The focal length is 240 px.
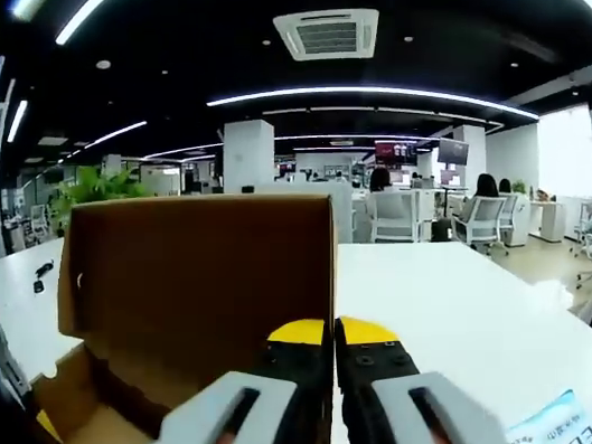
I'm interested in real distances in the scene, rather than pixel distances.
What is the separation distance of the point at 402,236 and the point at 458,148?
1.636m

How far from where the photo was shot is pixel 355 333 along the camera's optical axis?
9.1 cm

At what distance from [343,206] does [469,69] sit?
3.131 metres

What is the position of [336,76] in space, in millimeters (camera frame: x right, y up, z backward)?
(531, 2098, -2902)

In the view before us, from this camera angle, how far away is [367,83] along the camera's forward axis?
3.056 meters

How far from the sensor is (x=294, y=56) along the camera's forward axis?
86.79 inches

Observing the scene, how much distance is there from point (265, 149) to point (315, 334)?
18.048ft

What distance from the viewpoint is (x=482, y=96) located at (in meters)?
2.706

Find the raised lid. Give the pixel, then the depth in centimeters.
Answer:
(199, 274), 16.2 centimeters

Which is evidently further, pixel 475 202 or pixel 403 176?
pixel 403 176

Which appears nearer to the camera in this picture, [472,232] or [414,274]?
[414,274]

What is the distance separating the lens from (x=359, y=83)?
3.087 m

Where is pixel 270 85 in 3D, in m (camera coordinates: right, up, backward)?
(-0.450, 2.088, -3.192)

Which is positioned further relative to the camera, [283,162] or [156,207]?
[283,162]

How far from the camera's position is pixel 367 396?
0.175ft

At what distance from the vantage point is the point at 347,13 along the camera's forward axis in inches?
54.82

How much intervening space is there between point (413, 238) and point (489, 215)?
0.926m

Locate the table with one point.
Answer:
(473, 308)

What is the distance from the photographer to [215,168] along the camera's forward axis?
197.82 inches
